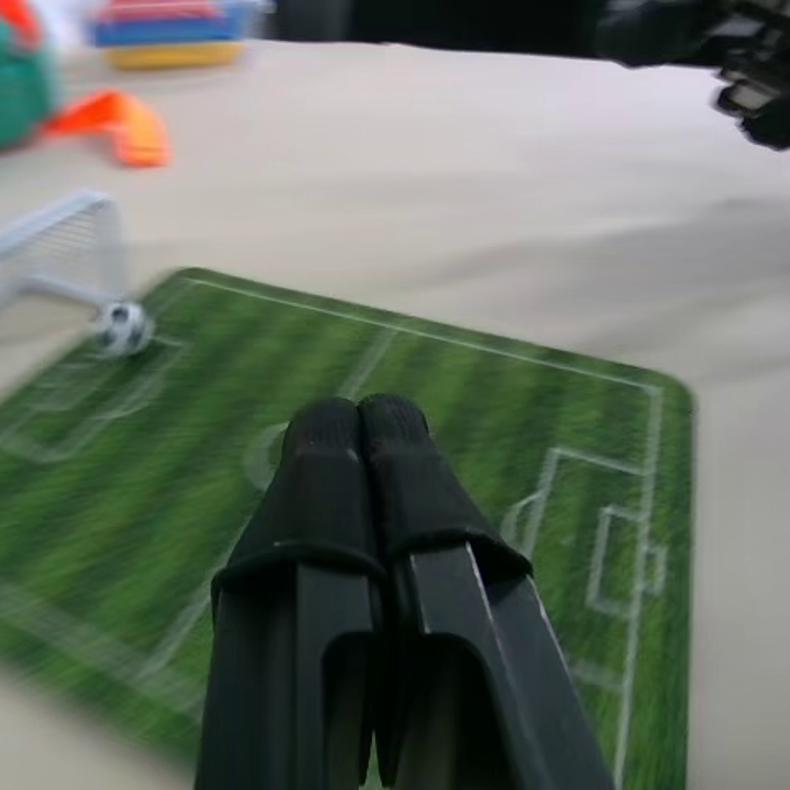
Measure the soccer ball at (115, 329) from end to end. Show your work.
True size ≈ 2.5 cm
Edges: (94, 329), (153, 329)
Size in the image = 153 - 94 = 59 px
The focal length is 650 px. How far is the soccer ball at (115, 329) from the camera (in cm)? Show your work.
Depth = focal length × true size / size in the image = 650 × 2.5 / 59 = 27.5 cm
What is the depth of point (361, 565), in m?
0.063
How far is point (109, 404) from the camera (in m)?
0.252
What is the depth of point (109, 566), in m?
0.188
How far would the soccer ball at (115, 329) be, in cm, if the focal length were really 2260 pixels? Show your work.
Depth = focal length × true size / size in the image = 2260 × 2.5 / 59 = 95.8 cm
